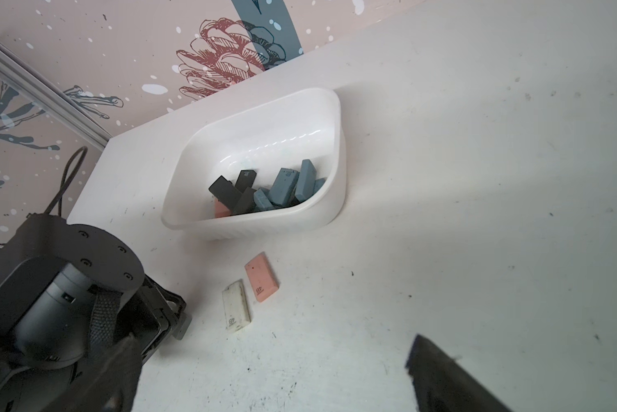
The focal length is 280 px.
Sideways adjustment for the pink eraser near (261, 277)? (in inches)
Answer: Approximately 0.6 in left.
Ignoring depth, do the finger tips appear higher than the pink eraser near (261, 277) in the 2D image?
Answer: No.
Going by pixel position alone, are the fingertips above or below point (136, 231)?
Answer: In the photo, the fingertips are below point (136, 231).
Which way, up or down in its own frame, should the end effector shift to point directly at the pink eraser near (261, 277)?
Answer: For pointing at the pink eraser near (261, 277), the required vertical shift in the end effector's frame is down.
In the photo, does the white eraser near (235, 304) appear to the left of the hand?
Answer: Yes
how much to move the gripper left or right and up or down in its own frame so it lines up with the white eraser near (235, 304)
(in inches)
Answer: Move the gripper 1.7 in left and 5.9 in down.
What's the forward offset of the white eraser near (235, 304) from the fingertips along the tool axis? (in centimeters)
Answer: The white eraser near (235, 304): 15.9 cm.
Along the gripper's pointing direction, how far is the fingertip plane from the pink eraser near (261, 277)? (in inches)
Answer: Looks like 6.8 in.
